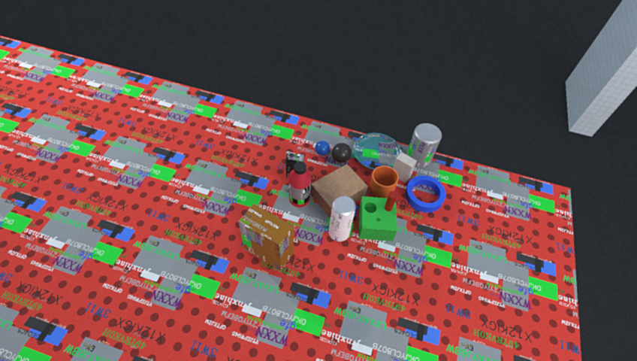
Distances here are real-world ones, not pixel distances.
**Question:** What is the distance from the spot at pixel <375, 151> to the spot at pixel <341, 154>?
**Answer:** roughly 4.9 inches

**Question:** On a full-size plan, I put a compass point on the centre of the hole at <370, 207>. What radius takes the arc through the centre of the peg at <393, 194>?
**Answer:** roughly 1.8 inches

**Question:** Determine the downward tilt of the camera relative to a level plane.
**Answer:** roughly 54°

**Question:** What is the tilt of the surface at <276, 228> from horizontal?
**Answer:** roughly 0°

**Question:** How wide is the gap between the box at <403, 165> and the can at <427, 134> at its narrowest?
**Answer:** roughly 1.5 inches

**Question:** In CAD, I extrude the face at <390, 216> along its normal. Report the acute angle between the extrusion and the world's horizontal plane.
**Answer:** roughly 90°

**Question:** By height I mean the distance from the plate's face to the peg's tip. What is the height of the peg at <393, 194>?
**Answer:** roughly 2.4 inches

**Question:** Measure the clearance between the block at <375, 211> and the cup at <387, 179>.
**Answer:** roughly 1.2 inches

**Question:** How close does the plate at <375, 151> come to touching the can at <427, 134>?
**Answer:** roughly 0.6 inches

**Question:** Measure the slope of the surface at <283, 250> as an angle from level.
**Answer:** roughly 90°

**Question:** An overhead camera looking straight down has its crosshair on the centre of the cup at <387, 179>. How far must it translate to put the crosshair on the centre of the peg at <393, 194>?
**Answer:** roughly 3.7 inches

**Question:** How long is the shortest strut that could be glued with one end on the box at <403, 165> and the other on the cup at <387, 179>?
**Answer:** roughly 1.0 inches

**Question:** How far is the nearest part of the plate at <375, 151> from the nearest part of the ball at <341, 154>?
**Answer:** roughly 0.4 inches

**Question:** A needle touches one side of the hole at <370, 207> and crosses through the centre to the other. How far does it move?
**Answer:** roughly 1.2 inches

